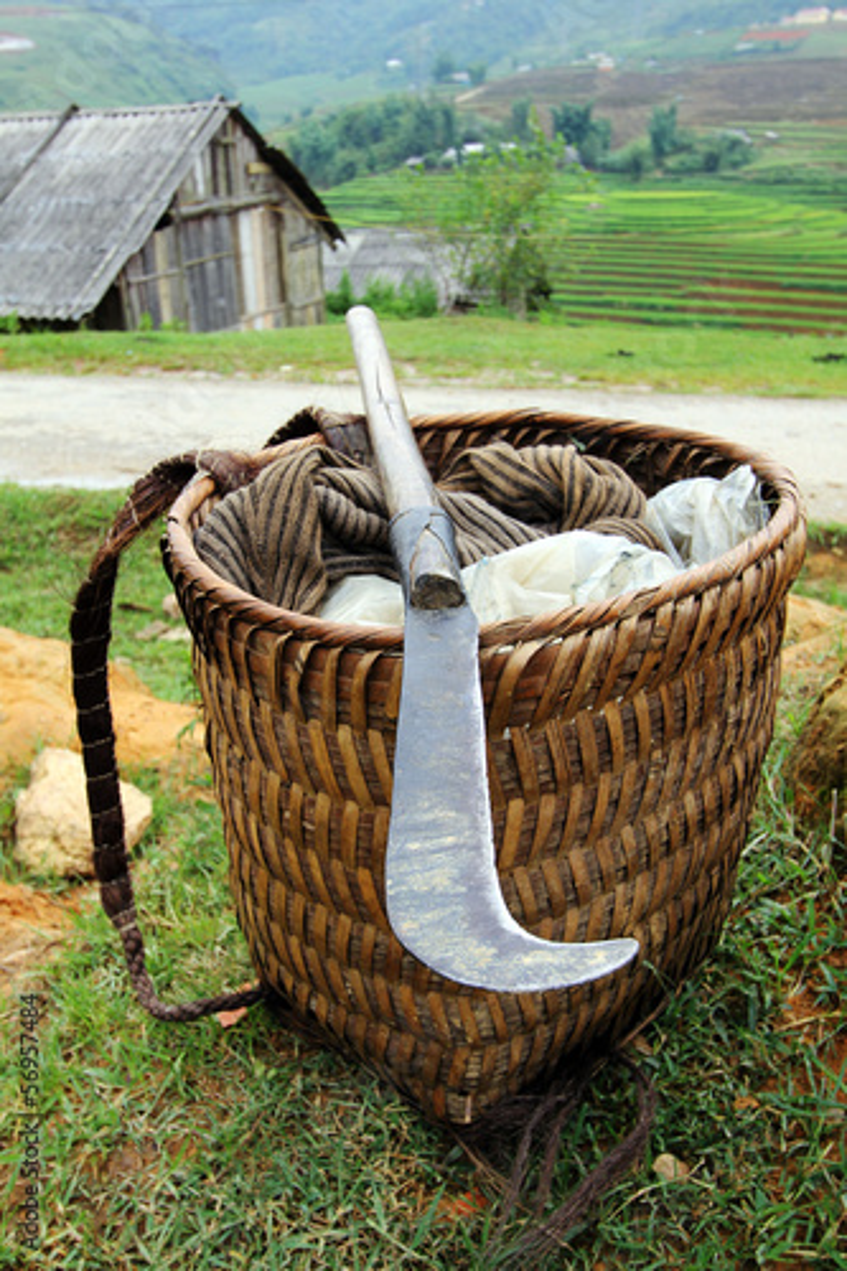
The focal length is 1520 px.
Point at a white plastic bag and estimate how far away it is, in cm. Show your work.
Position in the image: (586, 557)
Opposite edges: (326, 618), (764, 512)
Apparent size = √((764 − 326)² + (618 − 512)²) = 451 px
Real size ≈ 33.6 cm
Depth = focal length × real size ÷ apparent size = 1520 × 33.6 ÷ 451 = 113.2 cm
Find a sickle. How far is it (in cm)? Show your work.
Position in the image: (448, 738)
Opposite edges: (362, 306), (494, 987)
Apparent size = √((494 − 362)² + (987 − 306)²) = 694 px
Real size ≈ 38.8 cm
Depth = focal length × real size ÷ apparent size = 1520 × 38.8 ÷ 694 = 85.0 cm
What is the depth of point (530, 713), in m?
0.947
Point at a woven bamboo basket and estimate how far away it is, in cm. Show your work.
Position in the image: (558, 779)
Opposite edges: (263, 982), (802, 519)
Apparent size = √((802 − 263)² + (982 − 519)²) = 711 px
Real size ≈ 48.2 cm
Depth = focal length × real size ÷ apparent size = 1520 × 48.2 ÷ 711 = 103.0 cm
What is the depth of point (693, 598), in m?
0.968
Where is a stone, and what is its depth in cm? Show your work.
Position in the image: (67, 817)
Opposite edges: (16, 829), (148, 796)
Apparent size = √((148 − 16)² + (829 − 796)²) = 136 px
Real size ≈ 14.1 cm
Depth = focal length × real size ÷ apparent size = 1520 × 14.1 ÷ 136 = 157.6 cm
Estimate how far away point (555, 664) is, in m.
0.925
